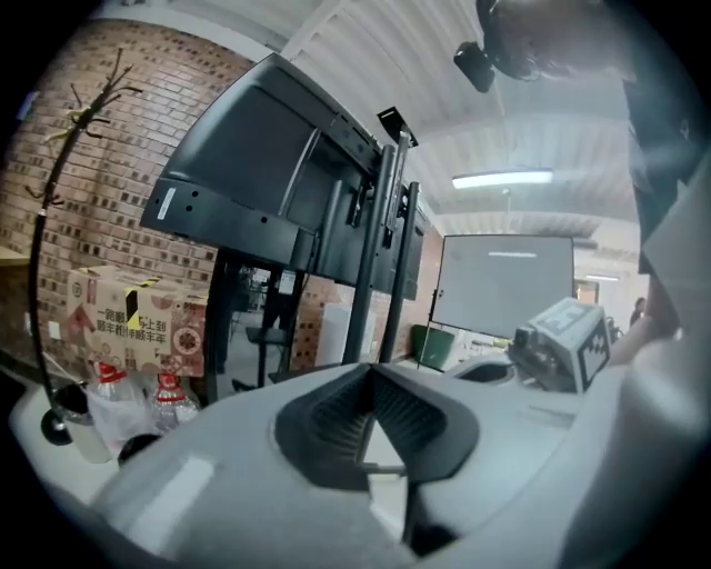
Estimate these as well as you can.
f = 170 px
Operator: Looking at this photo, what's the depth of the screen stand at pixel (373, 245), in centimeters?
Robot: 46.6 cm
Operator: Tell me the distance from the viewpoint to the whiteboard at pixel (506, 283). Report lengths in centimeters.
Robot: 116.8 cm
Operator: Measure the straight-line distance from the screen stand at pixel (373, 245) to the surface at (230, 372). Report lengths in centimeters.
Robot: 73.9 cm
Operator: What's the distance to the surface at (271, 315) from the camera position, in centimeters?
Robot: 64.8 cm
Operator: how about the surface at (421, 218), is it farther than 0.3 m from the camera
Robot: yes
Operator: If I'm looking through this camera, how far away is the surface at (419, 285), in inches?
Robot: 106.2 in
